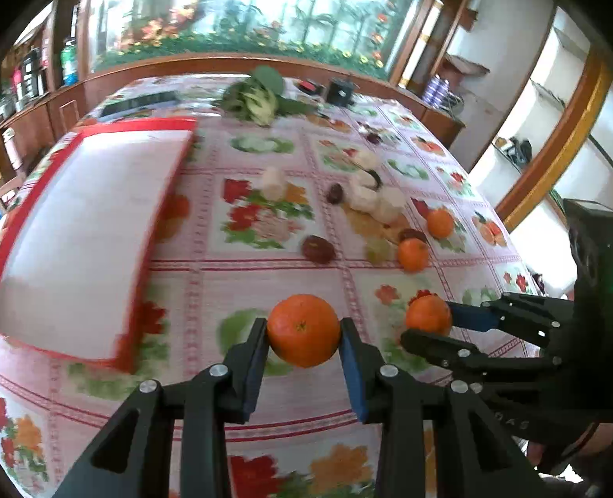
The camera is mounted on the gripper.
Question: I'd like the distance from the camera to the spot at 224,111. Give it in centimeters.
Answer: The depth is 34.3 centimeters.

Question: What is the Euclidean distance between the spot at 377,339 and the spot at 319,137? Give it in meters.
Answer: It's about 0.302 meters.

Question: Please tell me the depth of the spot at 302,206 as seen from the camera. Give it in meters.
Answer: The spot at 302,206 sits about 0.239 meters away.

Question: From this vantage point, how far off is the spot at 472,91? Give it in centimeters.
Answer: It's roughly 110.3 centimeters from the lens.

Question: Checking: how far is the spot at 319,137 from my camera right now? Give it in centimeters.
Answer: Roughly 34.6 centimeters from the viewpoint.

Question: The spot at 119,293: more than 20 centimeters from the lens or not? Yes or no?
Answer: no

